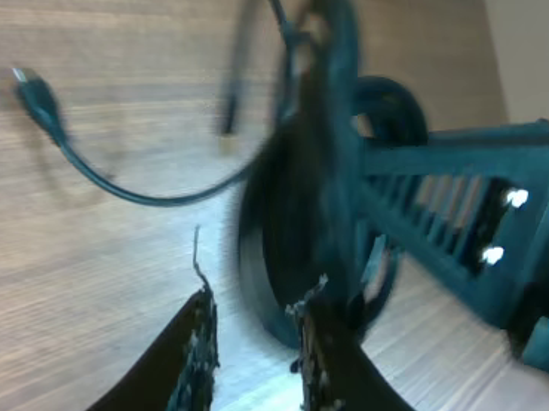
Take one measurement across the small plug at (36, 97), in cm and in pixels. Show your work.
Real span ≈ 5.2 cm
Opposite edges: (22, 69), (59, 143)
Span in pixels = √((59 − 22)² + (143 − 69)²) = 83 px
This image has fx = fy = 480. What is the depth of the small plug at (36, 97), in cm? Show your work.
Depth = focal length × real span ÷ span in pixels = 480 × 5.2 ÷ 83 = 30.1 cm
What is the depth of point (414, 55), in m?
0.615
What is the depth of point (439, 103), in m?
0.641
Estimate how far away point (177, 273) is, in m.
0.349
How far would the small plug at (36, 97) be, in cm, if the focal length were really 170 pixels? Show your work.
Depth = focal length × real span ÷ span in pixels = 170 × 5.2 ÷ 83 = 10.7 cm
